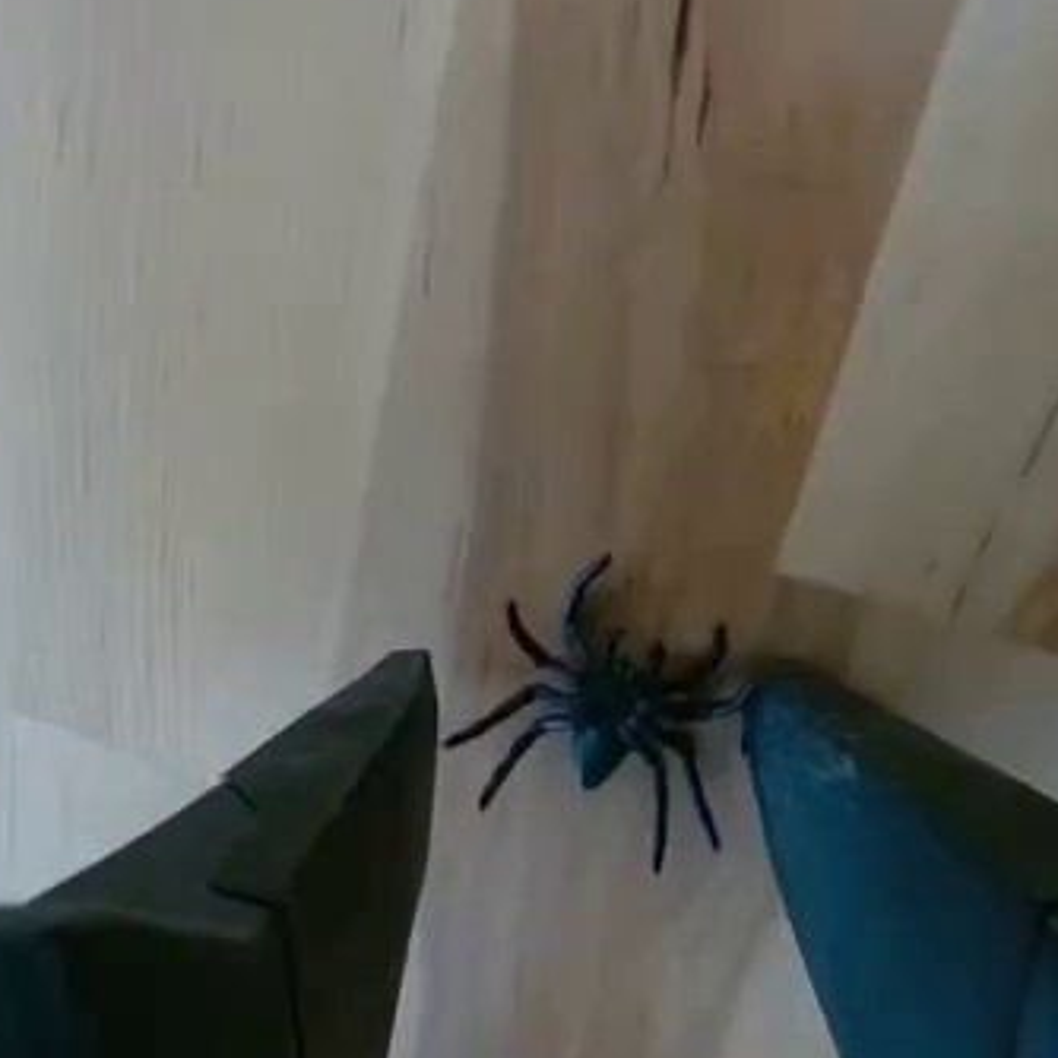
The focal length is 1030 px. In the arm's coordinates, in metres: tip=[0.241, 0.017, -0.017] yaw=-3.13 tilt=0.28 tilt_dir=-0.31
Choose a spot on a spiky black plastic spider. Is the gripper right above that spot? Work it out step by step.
Spiky black plastic spider: at (603, 711)
Where the gripper would land: (611, 707)
Gap right in the picture ≈ 0.000 m
Gap up in the picture ≈ 0.001 m
Picture right, in the arm's axes = (cos(yaw), sin(yaw)) = (cos(-3.13), sin(-3.13)) = (-1.000, -0.012)
Picture up, in the arm's axes = (-sin(yaw), cos(yaw)) = (0.012, -1.000)
Move = gap right × picture right + gap up × picture up = 0.000 × (-1.000, -0.012) + 0.001 × (0.012, -1.000) = (0.000, -0.001) m
New position = tip + move = (0.241, 0.017) + (0.000, -0.001) = (0.241, 0.016) m
Distance to move = √(0.000² + (-0.001)²) = 0.001 m
Lined up (within 0.02 m)? 0.001 < 0.02, so yes
